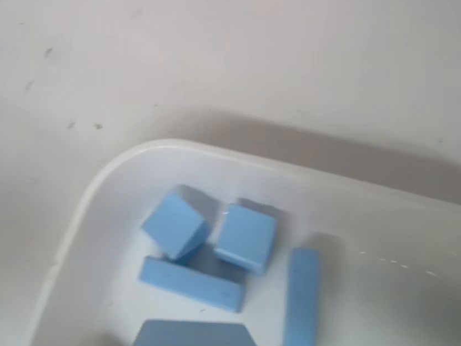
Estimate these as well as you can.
Could you tell me the width of the blue cube located at (178, 227)? Answer: ~3.4 cm
Could you tell me the width of the blue block located at (247, 232)? Answer: ~3.1 cm
